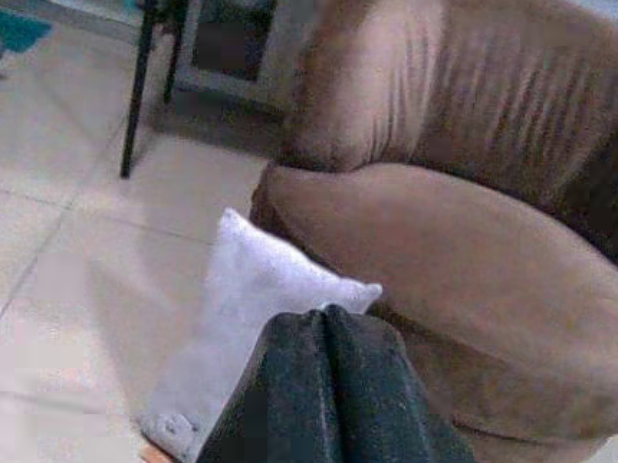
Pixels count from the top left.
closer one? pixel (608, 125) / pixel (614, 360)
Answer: Pixel (614, 360)
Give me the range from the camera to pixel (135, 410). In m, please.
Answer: Around 0.927 m
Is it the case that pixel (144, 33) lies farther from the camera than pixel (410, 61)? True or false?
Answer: True
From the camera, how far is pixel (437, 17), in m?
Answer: Around 1.103 m
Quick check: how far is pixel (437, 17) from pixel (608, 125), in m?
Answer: Around 0.372 m
